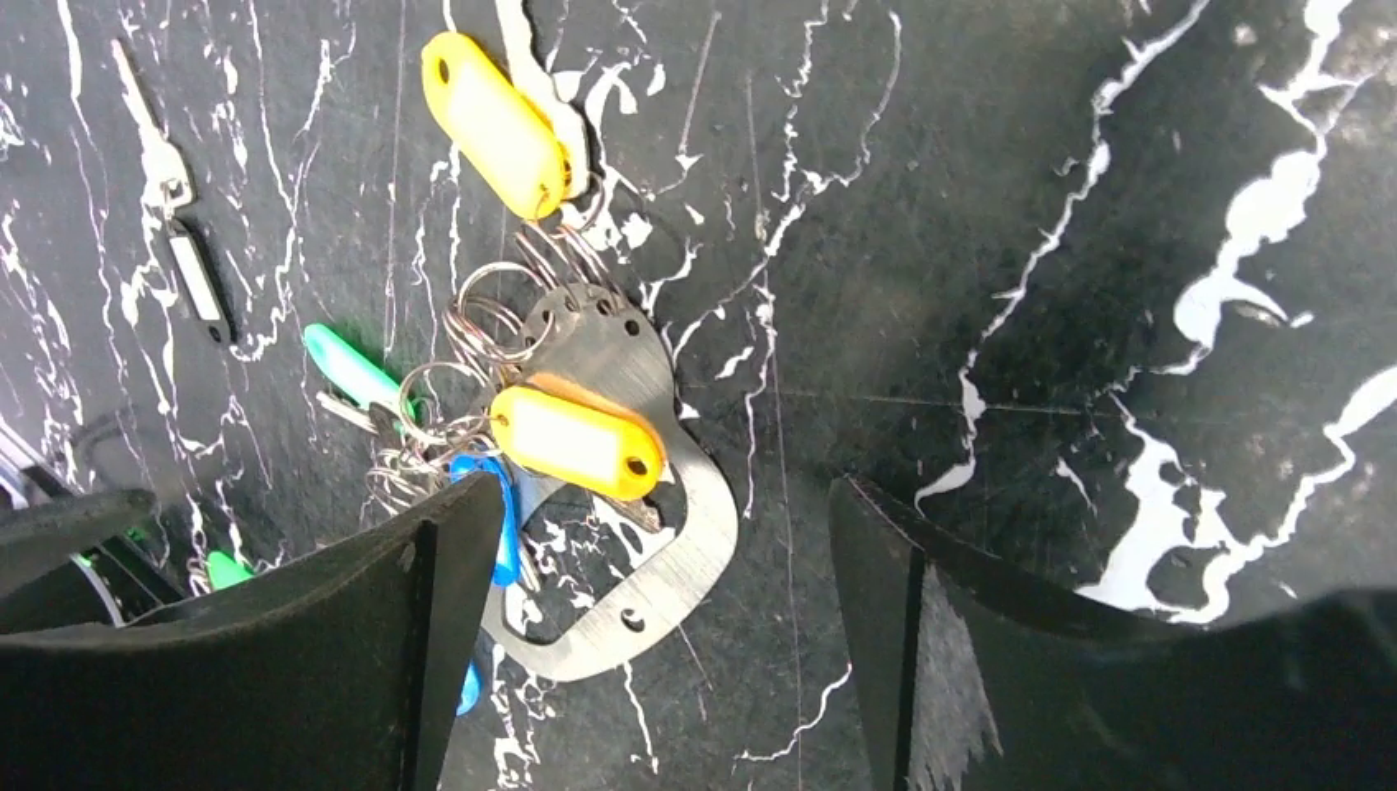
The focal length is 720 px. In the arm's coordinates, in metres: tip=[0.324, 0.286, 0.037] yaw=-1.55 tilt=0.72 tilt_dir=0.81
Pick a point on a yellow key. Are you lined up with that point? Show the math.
Yellow key: at (565, 440)
Going straight down, the gripper lands at: (713, 448)
Error right in the picture ≈ -0.039 m
Error up in the picture ≈ -0.005 m
Picture right, in the arm's axes = (cos(yaw), sin(yaw)) = (cos(-1.55), sin(-1.55)) = (0.021, -1.000)
Picture up, in the arm's axes = (-sin(yaw), cos(yaw)) = (1.000, 0.021)
Move = error right × picture right + error up × picture up = -0.039 × (0.021, -1.000) + (-0.005) × (1.000, 0.021) = (-0.006, 0.039) m
New position = tip + move = (0.324, 0.286) + (-0.006, 0.039) = (0.318, 0.325) m
Distance to move = √((-0.006)² + 0.039²) = 0.039 m
Lined up (within 0.02 m)? 0.039 ≥ 0.02, so no
